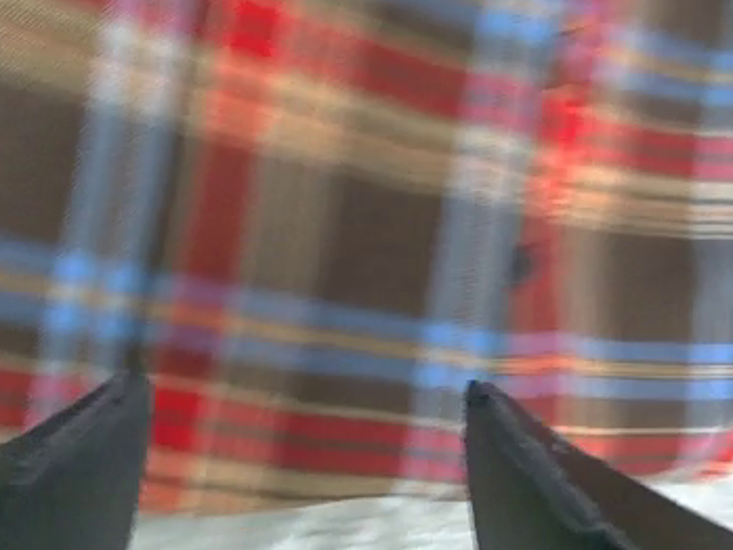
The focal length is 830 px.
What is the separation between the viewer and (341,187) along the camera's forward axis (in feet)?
0.817

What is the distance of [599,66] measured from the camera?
29.2cm

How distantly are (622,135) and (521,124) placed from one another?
0.054 metres

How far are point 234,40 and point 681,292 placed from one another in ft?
0.642

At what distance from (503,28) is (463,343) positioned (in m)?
0.101

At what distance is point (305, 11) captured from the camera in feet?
0.774

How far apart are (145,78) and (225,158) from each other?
31mm

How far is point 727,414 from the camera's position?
0.327 m

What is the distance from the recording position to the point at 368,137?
0.821 ft

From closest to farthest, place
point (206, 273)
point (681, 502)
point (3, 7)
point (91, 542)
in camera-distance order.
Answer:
1. point (91, 542)
2. point (3, 7)
3. point (206, 273)
4. point (681, 502)

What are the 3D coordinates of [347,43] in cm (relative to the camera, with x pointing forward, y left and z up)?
(24.3, 0.6, 6.8)

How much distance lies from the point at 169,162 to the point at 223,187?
1.7cm

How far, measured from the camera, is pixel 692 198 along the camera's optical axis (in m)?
0.326

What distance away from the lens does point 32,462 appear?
0.098 metres

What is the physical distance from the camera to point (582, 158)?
296 millimetres

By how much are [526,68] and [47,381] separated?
17.7 centimetres

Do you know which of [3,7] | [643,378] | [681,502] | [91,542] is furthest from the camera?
[681,502]

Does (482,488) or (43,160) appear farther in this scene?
(43,160)

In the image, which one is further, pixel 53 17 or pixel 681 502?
pixel 681 502

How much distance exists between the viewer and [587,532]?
0.265 ft

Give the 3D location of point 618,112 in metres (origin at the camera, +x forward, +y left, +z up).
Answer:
(0.303, -0.091, 0.059)

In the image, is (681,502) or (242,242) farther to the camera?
(681,502)

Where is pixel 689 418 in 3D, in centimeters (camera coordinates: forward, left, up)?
(31.7, -12.4, -5.5)
